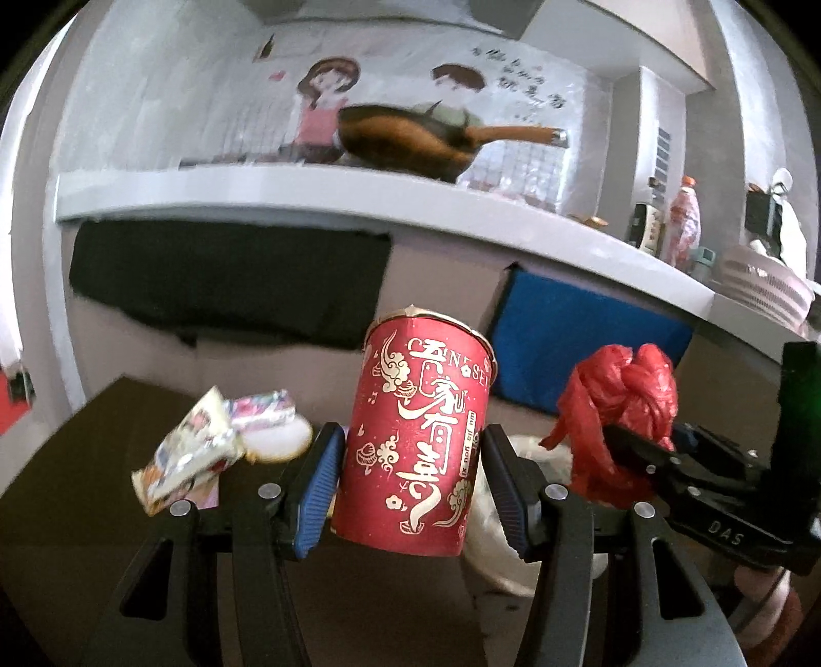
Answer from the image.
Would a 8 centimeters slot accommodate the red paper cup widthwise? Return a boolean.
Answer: True
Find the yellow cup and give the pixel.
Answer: Yellow cup not found.
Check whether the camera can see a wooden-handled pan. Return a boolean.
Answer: True
